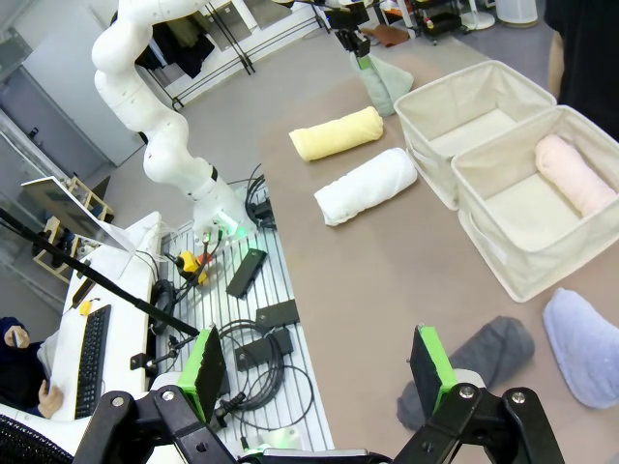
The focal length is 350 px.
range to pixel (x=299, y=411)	69 cm
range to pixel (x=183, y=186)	94 cm
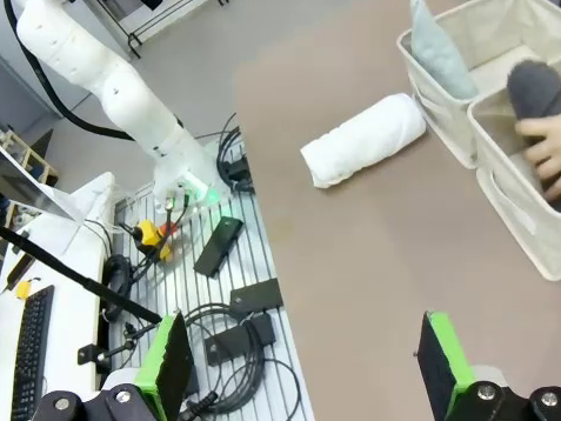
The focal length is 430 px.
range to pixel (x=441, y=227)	60 cm
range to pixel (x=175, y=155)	101 cm
